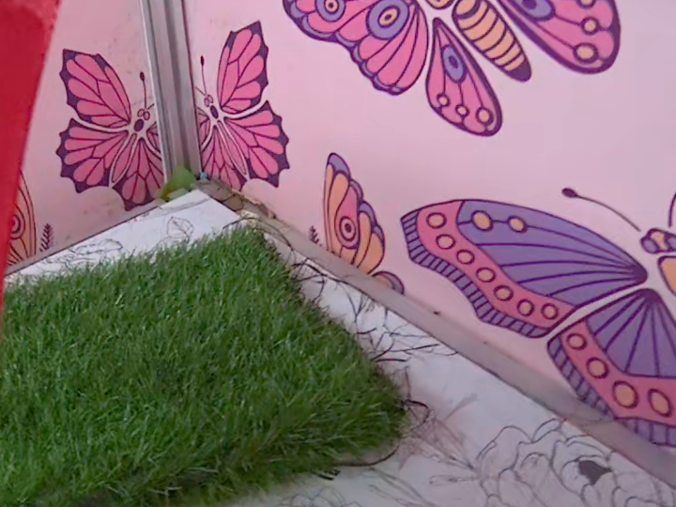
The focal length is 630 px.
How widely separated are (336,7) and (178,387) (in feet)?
0.941

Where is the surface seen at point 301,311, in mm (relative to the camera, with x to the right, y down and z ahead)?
(-28, 37, 452)

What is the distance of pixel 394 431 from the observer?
0.386 meters

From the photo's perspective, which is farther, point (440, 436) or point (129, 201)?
point (129, 201)

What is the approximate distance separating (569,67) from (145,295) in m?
0.291

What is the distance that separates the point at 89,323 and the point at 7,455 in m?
0.113

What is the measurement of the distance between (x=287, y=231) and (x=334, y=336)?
0.686 ft

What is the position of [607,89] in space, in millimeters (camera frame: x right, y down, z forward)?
(129, -78, 393)

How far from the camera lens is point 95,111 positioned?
2.073 feet

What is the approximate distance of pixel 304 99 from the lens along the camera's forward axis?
0.558m

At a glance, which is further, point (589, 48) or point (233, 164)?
point (233, 164)

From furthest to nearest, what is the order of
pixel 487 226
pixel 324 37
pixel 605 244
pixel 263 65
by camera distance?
pixel 263 65
pixel 324 37
pixel 487 226
pixel 605 244

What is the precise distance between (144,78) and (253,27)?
0.157 meters

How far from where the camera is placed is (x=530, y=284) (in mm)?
465

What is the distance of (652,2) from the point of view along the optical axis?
1.201 ft

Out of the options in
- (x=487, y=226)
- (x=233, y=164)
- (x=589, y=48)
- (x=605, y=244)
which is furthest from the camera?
(x=233, y=164)

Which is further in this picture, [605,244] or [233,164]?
[233,164]

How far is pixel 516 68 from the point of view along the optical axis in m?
0.422

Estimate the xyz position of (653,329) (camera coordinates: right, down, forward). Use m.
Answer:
(0.162, 0.041, 0.419)

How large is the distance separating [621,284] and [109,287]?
32.4cm

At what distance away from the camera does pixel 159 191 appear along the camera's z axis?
0.730 meters

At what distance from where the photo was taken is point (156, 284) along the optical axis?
0.471 m

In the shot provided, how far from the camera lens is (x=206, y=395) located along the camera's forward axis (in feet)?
1.264
